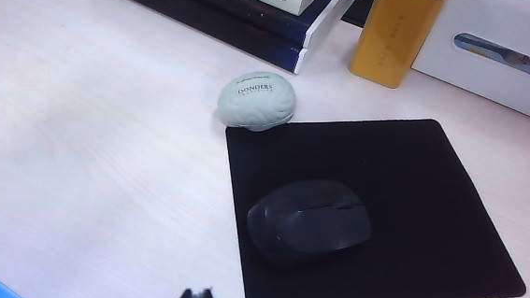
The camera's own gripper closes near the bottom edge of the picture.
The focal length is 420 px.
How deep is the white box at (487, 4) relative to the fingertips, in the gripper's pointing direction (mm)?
351 mm

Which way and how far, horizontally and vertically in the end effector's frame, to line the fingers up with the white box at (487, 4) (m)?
Right: 0.241 m and down: 0.031 m

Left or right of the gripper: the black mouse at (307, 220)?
Right

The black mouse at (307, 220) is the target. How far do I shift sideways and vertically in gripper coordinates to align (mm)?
Right: 58 mm and down: 146 mm

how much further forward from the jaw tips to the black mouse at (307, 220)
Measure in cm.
17.4 cm

